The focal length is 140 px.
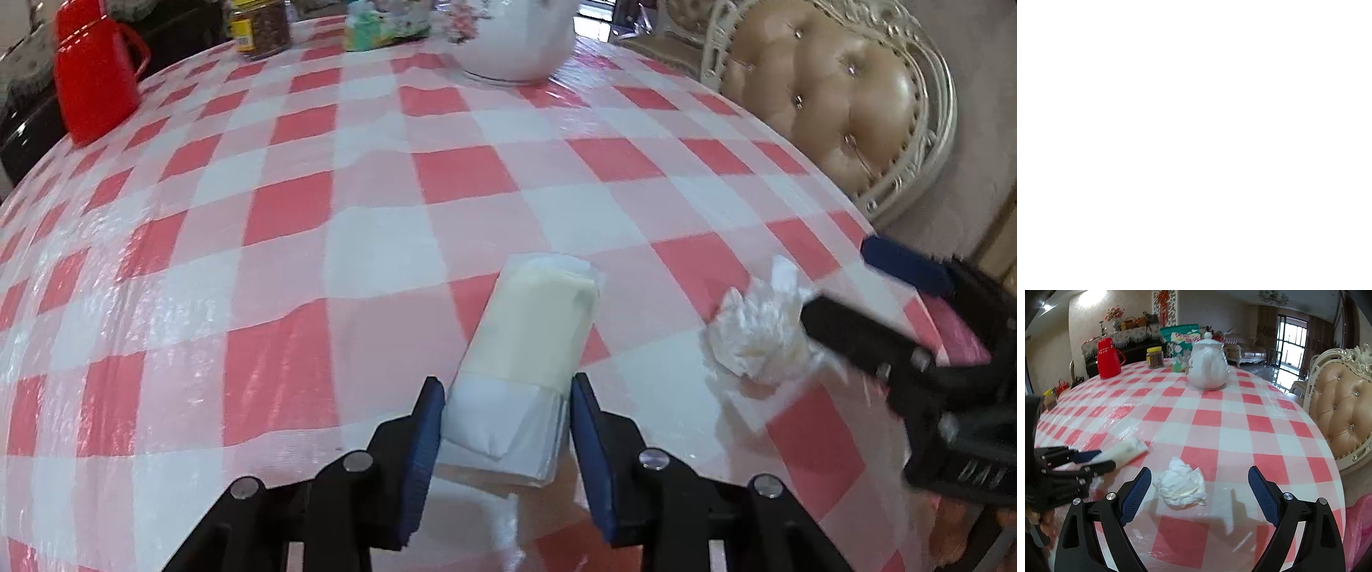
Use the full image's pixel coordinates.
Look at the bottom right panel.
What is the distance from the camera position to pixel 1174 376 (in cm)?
49.4

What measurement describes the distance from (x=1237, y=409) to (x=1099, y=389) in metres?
0.586

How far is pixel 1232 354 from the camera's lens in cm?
320.9

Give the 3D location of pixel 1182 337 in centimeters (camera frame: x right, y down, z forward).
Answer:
(-6.8, -37.2, 44.3)

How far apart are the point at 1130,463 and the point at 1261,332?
5.865 meters

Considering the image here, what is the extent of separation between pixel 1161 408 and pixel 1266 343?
220.08 inches

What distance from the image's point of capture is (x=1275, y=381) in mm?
2984

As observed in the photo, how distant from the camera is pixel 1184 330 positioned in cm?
46.1

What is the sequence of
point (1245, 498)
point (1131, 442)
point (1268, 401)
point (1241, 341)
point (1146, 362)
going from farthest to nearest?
1. point (1241, 341)
2. point (1146, 362)
3. point (1268, 401)
4. point (1131, 442)
5. point (1245, 498)

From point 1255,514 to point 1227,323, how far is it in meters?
4.808

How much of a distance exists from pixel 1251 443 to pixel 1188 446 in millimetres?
107

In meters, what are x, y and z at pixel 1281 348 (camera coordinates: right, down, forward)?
(3.128, -3.149, 3.703)

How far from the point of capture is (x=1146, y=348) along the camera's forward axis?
198.9 cm

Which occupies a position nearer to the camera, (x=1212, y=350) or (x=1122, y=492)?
(x=1122, y=492)

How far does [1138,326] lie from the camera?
5.767 ft

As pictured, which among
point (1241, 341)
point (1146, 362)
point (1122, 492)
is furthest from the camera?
point (1241, 341)

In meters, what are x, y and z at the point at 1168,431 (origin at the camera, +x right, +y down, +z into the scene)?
(-0.056, 0.000, 0.248)

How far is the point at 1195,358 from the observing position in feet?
1.060

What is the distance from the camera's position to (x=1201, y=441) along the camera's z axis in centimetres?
22.6

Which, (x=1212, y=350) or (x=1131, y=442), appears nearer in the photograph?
(x=1131, y=442)

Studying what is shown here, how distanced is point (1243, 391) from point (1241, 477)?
28.9 centimetres

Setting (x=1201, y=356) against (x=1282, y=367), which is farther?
(x=1282, y=367)

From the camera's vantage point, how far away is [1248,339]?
13.421 ft
